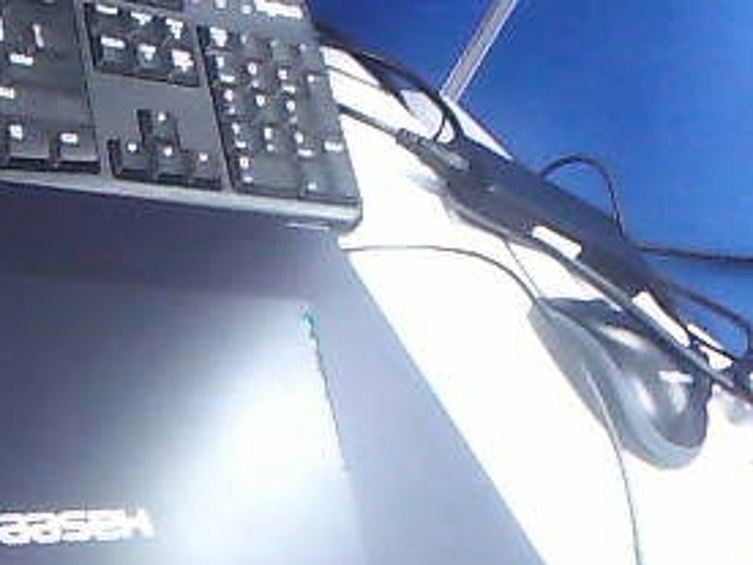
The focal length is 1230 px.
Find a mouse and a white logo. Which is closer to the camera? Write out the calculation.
Mouse: pixel (626, 375), depth ≈ 57.0 cm
White logo: pixel (20, 525), depth ≈ 34.8 cm
Depths: 34.8 < 57.0
Answer: white logo
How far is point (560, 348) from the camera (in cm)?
60.0
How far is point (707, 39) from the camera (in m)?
0.790
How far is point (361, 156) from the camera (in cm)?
70.0
